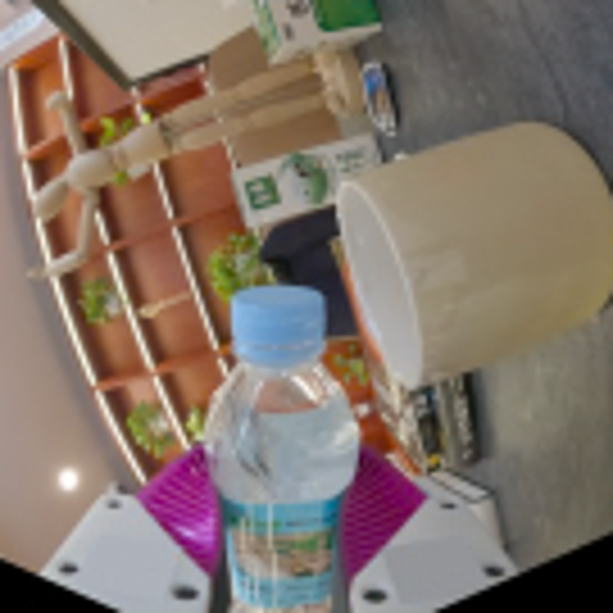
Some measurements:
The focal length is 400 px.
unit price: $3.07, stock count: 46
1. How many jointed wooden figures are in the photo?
There is one jointed wooden figure.
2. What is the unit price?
The unit price is $3.07.
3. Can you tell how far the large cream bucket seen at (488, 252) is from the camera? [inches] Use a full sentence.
The depth of the large cream bucket seen at (488, 252) is 4.2 inches.
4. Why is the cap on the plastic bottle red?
It isn't red; the cap is light blue.
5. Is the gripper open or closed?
The gripper is closed around a bottle.
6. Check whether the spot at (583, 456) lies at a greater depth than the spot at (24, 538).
no
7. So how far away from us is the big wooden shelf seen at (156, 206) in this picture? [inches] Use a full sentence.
The image puts the big wooden shelf seen at (156, 206) at a depth of 88.2 inches.
